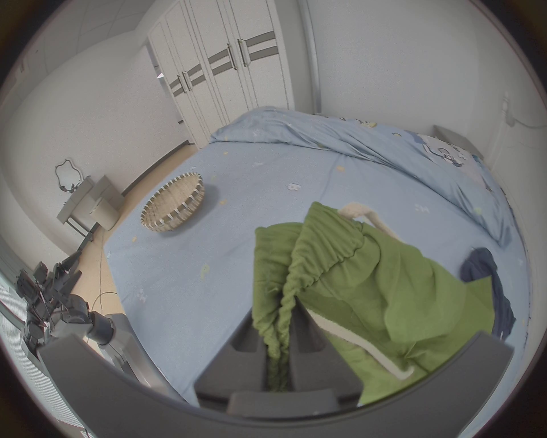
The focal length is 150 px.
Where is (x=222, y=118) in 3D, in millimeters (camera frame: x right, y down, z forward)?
(-532, -1061, 1322)

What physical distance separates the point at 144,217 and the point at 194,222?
0.224m

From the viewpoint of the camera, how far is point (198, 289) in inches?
12.48

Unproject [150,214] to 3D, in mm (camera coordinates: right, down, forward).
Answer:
(-489, -19, 485)

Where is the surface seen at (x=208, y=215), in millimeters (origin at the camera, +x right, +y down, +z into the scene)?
(-212, -15, 466)

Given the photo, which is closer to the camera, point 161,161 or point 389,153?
point 389,153

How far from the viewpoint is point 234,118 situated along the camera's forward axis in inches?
49.87

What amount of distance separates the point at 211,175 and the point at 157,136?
3269 millimetres

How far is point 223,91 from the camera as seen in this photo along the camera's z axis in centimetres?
106.4

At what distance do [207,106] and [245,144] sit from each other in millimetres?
1059

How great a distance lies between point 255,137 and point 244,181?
0.377 meters

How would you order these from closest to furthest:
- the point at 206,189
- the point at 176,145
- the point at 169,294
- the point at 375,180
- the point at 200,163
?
the point at 169,294
the point at 375,180
the point at 206,189
the point at 200,163
the point at 176,145

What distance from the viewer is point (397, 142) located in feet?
1.348

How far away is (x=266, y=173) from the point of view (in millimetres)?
550

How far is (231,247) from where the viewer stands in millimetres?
373

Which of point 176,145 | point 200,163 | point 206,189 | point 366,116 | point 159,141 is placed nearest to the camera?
point 206,189

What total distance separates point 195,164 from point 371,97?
5.131 ft

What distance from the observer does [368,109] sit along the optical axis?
3.385 feet

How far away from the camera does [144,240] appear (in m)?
0.469

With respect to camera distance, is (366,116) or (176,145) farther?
(176,145)

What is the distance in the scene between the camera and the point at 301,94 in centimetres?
97.7

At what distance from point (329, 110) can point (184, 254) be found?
5.591 ft
